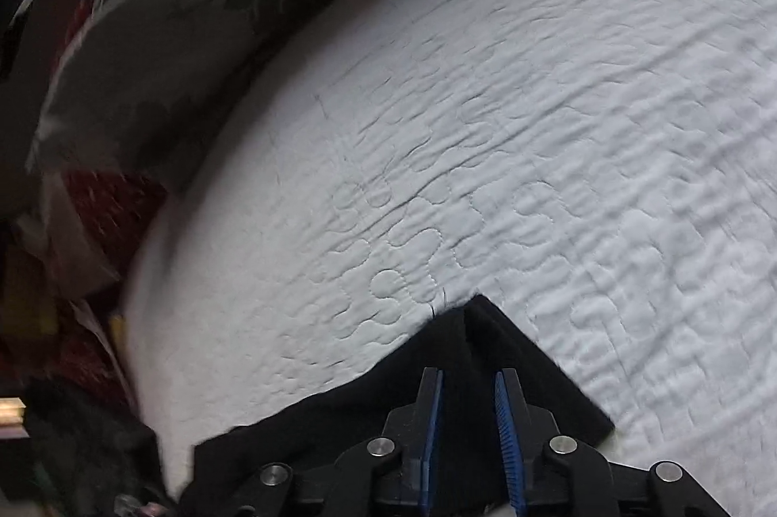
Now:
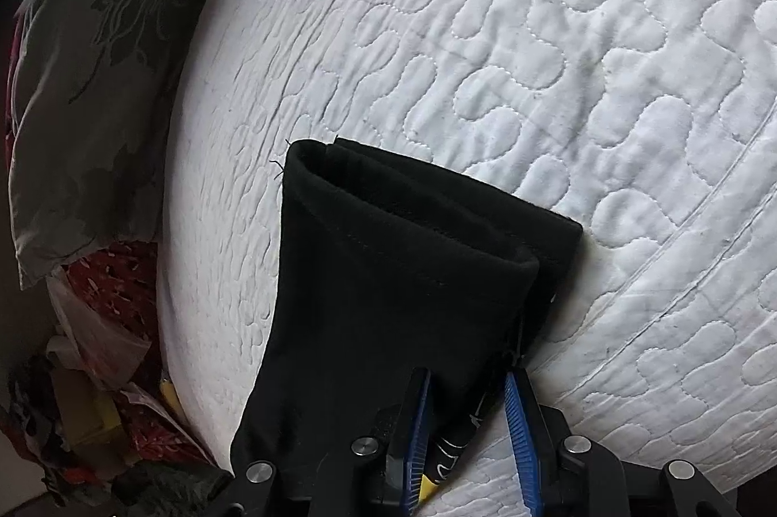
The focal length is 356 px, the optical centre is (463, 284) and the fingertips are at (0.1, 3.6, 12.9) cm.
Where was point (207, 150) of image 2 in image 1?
[298, 174]
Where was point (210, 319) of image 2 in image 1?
[225, 318]
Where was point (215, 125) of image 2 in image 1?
[318, 156]
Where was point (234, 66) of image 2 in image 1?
[367, 116]
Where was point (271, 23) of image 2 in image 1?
[425, 104]
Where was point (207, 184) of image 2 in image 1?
[285, 209]
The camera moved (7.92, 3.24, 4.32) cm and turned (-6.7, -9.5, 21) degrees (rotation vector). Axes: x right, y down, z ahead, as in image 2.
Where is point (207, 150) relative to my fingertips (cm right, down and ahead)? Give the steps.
Same point in image 1: (298, 174)
Lens distortion: too large to triangulate
Estimated depth ≈ 19.7 cm
Right of the camera ≈ -18.8 cm
Down from the camera ≈ -9.9 cm
Offset = (right, down, depth) - fingertips = (-18.8, -9.9, 19.7) - (0.1, 3.6, 12.9) = (-18.9, -13.5, 6.8) cm
Between the fingers? no
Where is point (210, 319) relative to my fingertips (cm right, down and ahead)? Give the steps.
Same point in image 1: (225, 318)
Lens distortion: too large to triangulate
Estimated depth ≈ 26.2 cm
Right of the camera ≈ -23.0 cm
Down from the camera ≈ 3.2 cm
Offset = (right, down, depth) - fingertips = (-23.0, 3.2, 26.2) - (0.1, 3.6, 12.9) = (-23.1, -0.4, 13.3) cm
Between the fingers? no
